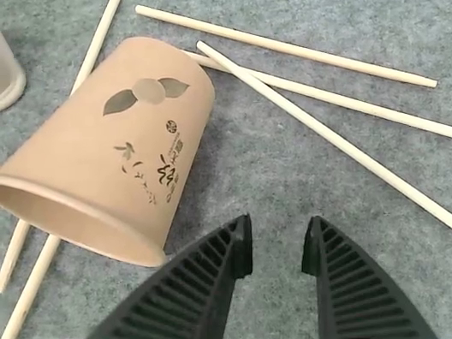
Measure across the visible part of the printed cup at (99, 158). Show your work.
Physical size ≈ 9.7 cm
Edges: (73, 243), (137, 38)
Size in pixels = sqrt((137 - 73)^2 + (243 - 38)^2) = 215 px
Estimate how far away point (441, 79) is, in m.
0.22
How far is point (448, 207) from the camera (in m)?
0.19
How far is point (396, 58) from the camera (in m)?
0.23
